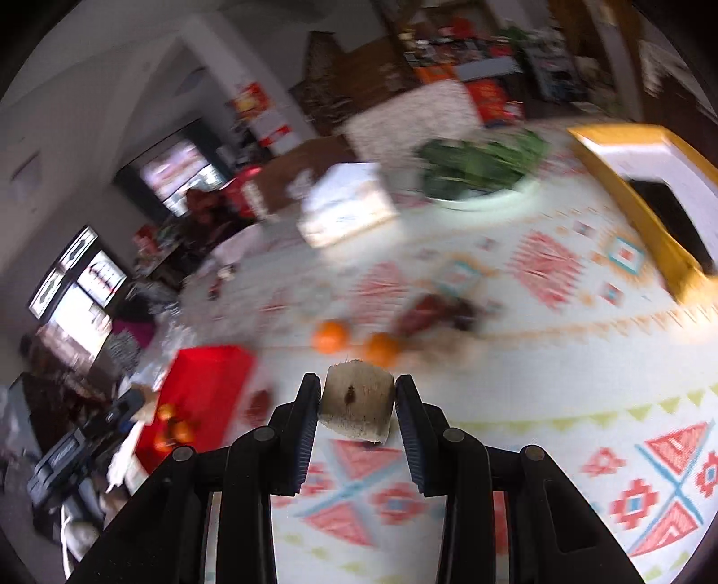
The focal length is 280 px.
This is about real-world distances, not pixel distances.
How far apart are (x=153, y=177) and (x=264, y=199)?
571.9 centimetres

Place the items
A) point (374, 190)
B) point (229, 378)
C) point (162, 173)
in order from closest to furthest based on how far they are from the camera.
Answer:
1. point (229, 378)
2. point (374, 190)
3. point (162, 173)

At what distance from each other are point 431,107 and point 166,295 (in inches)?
55.54

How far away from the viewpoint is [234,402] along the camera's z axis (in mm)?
309

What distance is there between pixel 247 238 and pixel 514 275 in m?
0.799

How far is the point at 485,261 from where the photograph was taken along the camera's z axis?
10.16 inches

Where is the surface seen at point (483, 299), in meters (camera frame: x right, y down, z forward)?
(0.117, -0.009, 0.232)

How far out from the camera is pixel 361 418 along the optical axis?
4.04 inches

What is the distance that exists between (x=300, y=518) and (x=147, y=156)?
6.967 metres

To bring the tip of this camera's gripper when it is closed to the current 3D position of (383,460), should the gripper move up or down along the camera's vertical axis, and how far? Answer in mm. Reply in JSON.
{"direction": "down", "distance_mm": 78}

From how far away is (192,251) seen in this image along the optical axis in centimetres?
330.3

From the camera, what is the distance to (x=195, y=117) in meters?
4.781

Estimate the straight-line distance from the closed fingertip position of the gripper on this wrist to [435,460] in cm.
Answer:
6.5

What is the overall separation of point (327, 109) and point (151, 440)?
3.972 metres

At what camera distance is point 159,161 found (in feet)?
14.246

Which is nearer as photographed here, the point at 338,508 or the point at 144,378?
the point at 338,508

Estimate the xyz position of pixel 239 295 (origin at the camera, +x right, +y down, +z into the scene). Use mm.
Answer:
(-238, -30, 534)

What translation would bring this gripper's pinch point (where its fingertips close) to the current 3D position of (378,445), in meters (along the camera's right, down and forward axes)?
(0.018, 0.069, 0.068)

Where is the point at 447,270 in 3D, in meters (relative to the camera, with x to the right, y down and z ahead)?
(0.098, -0.042, 0.280)

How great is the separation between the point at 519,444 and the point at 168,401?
1.775 ft

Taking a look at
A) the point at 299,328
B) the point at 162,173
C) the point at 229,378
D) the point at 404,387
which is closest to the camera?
the point at 404,387

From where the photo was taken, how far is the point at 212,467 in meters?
0.065

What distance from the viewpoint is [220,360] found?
15.91 inches

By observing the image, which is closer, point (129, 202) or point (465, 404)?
point (465, 404)

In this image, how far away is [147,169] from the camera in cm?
411.8

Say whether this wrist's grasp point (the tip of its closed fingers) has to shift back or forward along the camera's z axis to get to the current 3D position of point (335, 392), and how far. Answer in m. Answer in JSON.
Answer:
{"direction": "back", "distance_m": 0.021}

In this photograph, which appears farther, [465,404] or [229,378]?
[229,378]
